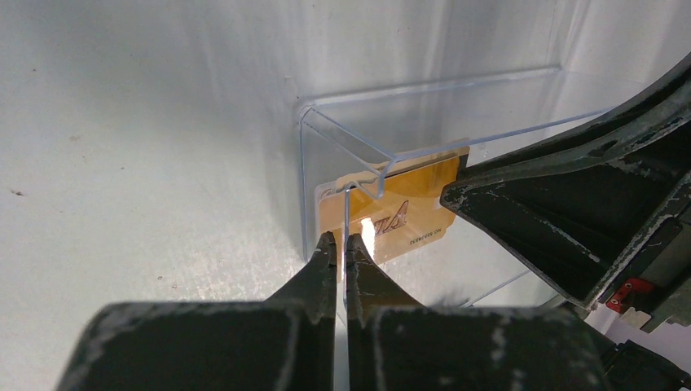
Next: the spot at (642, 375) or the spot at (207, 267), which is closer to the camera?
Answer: The closer one is the spot at (207, 267).
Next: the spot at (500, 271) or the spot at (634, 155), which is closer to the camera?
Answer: The closer one is the spot at (634, 155).
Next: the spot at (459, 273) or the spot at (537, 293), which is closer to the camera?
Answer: The closer one is the spot at (459, 273).
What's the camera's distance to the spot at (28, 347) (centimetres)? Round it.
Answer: Depth: 13 centimetres.
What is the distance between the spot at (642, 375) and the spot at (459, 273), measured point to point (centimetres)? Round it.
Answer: Just about 29 centimetres.
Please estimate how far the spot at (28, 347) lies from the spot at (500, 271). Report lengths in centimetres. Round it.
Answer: Straight line: 33 centimetres.
